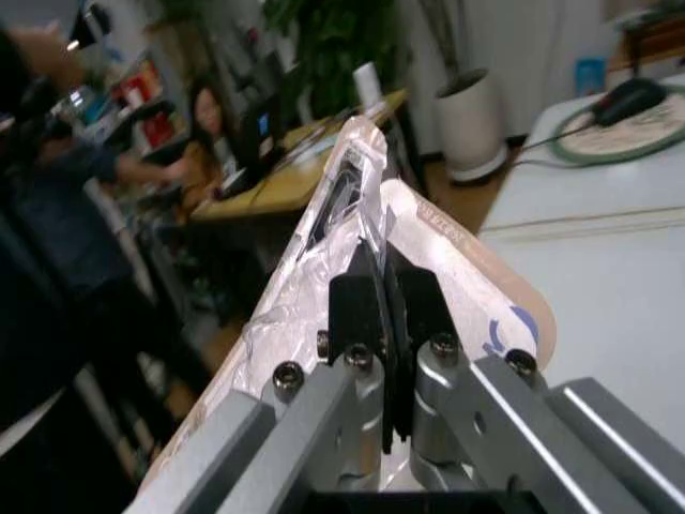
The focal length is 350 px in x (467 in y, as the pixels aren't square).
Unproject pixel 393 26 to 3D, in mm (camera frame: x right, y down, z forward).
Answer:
(376, -1223, 2458)

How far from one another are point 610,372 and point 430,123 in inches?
109.41

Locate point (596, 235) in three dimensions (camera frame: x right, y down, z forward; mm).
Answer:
(340, -20, 455)

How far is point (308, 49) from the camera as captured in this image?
2511 mm

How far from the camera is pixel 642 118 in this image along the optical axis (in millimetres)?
584

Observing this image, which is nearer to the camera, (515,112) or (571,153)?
(571,153)

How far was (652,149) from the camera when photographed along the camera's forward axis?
520mm

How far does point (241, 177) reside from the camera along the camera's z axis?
1.696 m

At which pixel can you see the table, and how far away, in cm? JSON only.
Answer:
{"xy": [599, 289], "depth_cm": 39.5}

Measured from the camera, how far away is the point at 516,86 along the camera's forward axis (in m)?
2.352

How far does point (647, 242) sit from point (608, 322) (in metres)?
0.116

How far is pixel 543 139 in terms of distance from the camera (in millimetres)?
688

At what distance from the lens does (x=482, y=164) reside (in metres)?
2.301

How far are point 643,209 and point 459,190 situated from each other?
2.079 metres

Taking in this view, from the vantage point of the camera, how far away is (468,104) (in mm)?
2173

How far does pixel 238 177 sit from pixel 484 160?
1584 mm

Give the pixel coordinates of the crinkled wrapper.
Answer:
[322, 278]

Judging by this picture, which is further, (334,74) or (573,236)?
(334,74)

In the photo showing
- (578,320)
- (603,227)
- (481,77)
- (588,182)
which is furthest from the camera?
(481,77)
